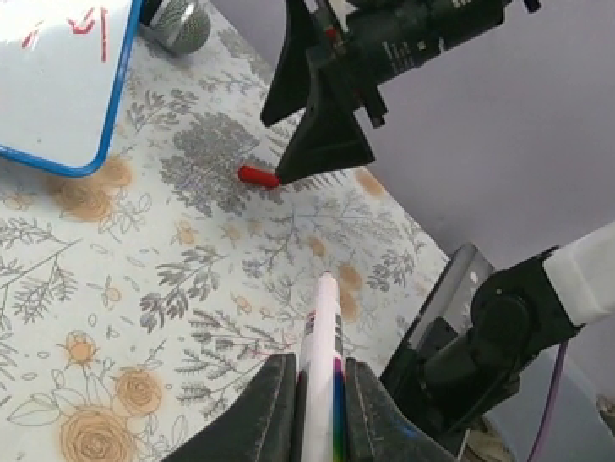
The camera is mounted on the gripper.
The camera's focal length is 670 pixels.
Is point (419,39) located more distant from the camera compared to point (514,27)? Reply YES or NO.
NO
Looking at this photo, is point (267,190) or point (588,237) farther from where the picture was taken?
The more distant is point (267,190).
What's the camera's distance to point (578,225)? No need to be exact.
Maybe 29 inches.
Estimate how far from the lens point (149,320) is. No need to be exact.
16 inches.
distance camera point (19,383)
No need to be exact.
Roughly 12 inches.
